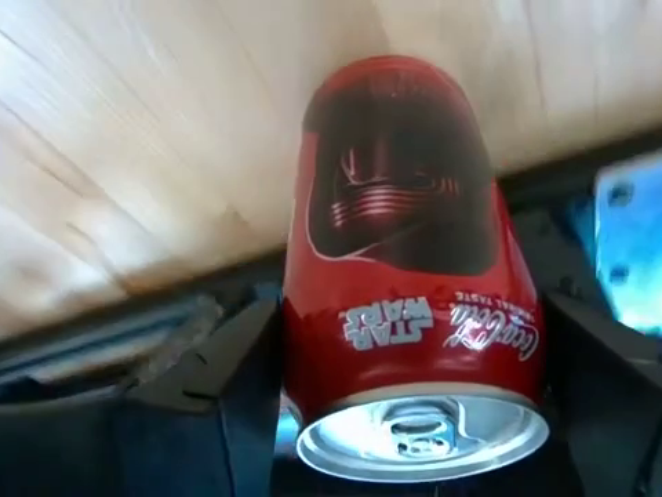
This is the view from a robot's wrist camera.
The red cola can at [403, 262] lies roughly 32 millimetres from the fingertips.
